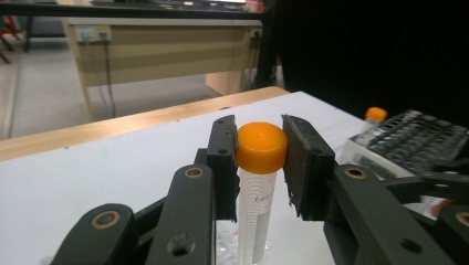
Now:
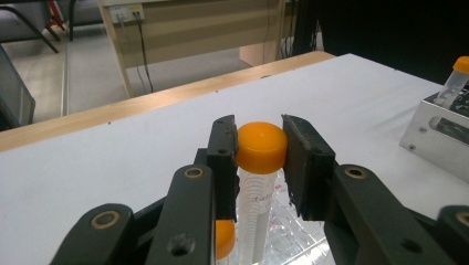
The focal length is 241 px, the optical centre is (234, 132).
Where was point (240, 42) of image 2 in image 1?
[207, 69]
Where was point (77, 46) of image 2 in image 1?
[33, 59]
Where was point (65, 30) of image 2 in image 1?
[21, 40]
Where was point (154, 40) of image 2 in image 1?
[120, 61]
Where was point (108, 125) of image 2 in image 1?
[65, 150]
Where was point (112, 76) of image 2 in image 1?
[70, 93]
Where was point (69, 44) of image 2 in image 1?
[23, 56]
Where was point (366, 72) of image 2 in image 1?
[313, 109]
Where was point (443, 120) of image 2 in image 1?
[363, 156]
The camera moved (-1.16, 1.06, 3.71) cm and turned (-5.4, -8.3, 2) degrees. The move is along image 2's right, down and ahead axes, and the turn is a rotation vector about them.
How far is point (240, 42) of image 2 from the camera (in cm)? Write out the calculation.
Match in image 1: (207, 69)
Lens distortion: small
Corrected for the turn = (207, 69) rotated by (5.4, 8.3, -2) degrees = (239, 45)
Parallax in y = 45 - 42 = 3 px, too small to triangulate
Depth by eye ~ 171.0 cm
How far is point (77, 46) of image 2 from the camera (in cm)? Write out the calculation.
Match in image 1: (33, 59)
Lens distortion: small
Corrected for the turn = (33, 59) rotated by (5.4, 8.3, -2) degrees = (79, 48)
Parallax in x = 79 - 77 = 2 px, too small to triangulate
Depth by eye ~ 300.1 cm
